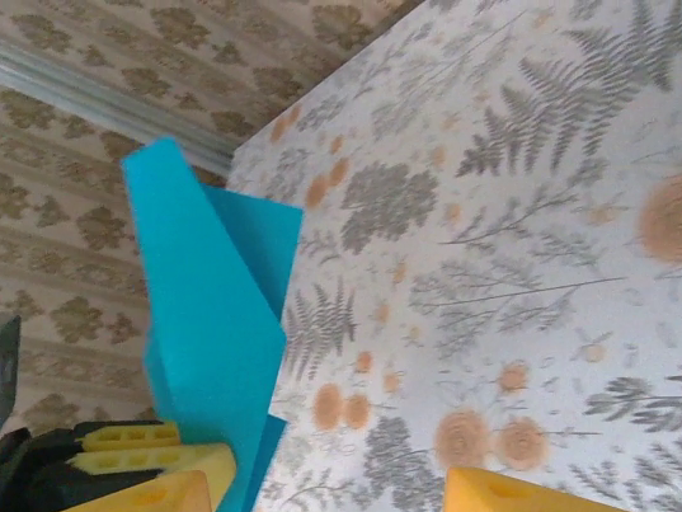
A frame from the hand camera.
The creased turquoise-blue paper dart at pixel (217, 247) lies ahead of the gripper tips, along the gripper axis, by 11.6 centimetres.
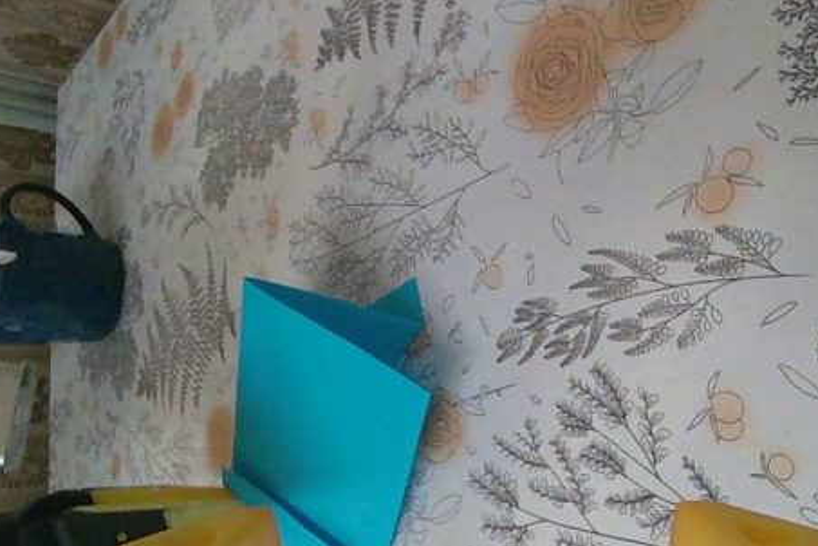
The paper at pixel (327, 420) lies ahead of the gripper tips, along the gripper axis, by 16.5 centimetres.
